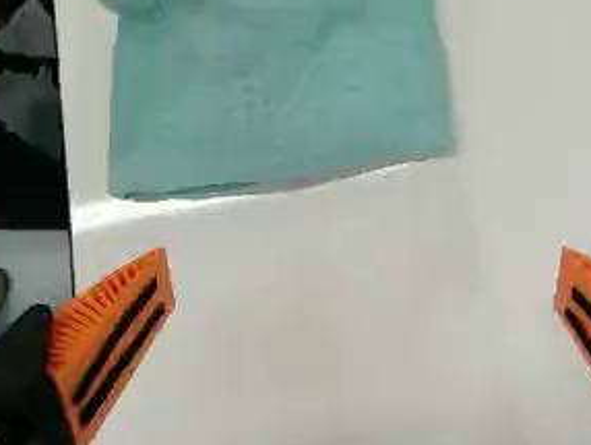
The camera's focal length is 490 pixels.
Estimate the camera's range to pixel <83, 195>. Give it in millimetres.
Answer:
I'd say 257 millimetres.
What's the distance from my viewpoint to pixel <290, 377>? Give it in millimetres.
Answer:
225 millimetres or so.
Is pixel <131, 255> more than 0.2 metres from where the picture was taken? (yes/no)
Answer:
yes
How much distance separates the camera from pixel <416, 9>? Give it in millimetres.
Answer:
About 217 millimetres.
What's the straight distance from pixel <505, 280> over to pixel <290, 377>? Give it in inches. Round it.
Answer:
About 4 inches apart.
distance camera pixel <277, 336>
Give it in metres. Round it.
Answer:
Its depth is about 0.23 metres.
